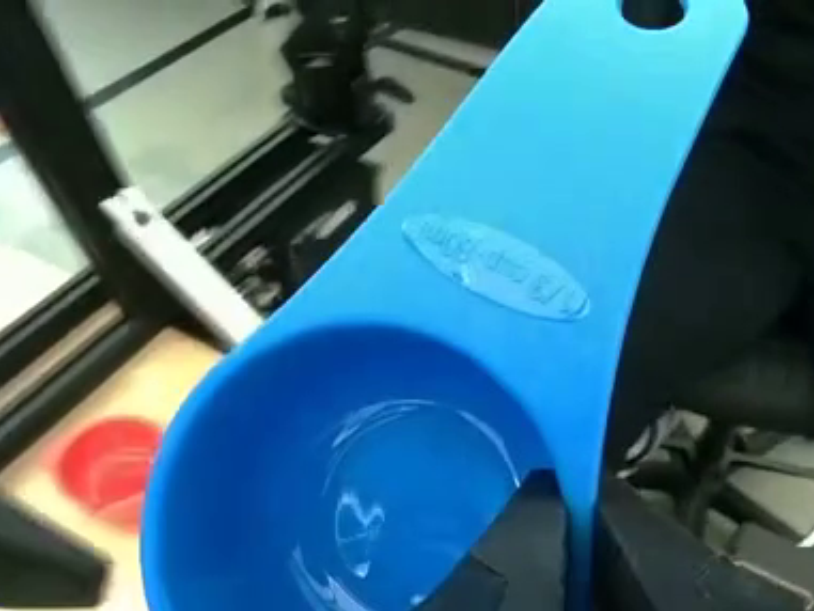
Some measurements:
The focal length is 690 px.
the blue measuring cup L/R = left
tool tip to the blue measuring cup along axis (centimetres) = 2
